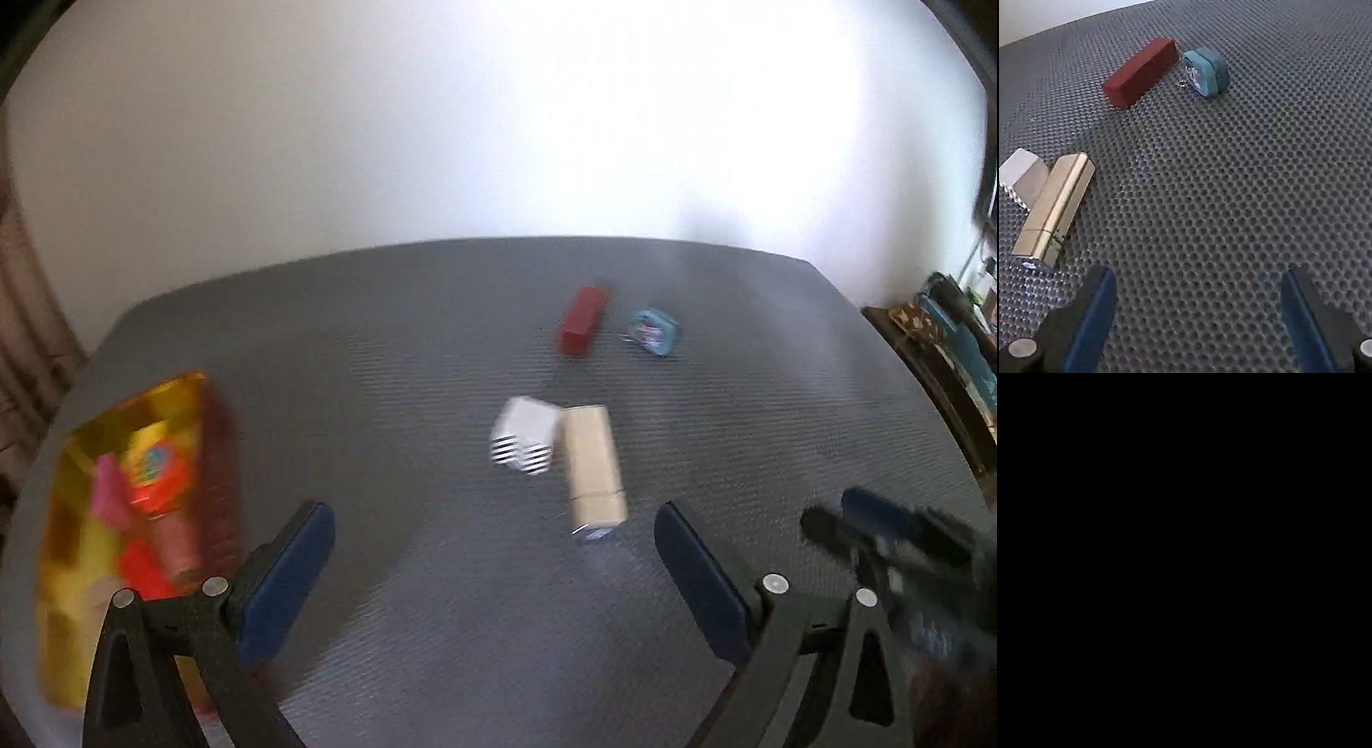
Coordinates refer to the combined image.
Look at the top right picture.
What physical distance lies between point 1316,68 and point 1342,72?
1.9cm

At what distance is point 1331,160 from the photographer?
0.595 ft

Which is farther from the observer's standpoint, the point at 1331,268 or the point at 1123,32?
the point at 1123,32

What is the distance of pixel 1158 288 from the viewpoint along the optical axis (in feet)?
0.538

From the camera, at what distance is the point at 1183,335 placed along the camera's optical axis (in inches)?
5.81

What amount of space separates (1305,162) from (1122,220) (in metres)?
0.099

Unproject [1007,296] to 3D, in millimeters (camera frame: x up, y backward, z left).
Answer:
(-61, -184, 97)

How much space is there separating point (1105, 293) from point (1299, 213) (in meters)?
0.101

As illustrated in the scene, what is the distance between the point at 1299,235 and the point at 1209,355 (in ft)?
0.212

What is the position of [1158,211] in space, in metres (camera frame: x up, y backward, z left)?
(-0.013, -0.192, 0.014)

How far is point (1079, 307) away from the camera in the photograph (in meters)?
0.093

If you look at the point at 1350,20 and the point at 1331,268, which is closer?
the point at 1331,268

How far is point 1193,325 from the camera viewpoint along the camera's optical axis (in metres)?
0.148

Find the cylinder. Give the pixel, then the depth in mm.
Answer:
[1052, 206], 199 mm

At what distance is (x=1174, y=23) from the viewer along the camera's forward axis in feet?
1.103

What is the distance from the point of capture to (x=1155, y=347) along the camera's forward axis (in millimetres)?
146

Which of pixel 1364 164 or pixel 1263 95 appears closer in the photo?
pixel 1364 164

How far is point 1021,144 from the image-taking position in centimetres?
27.7
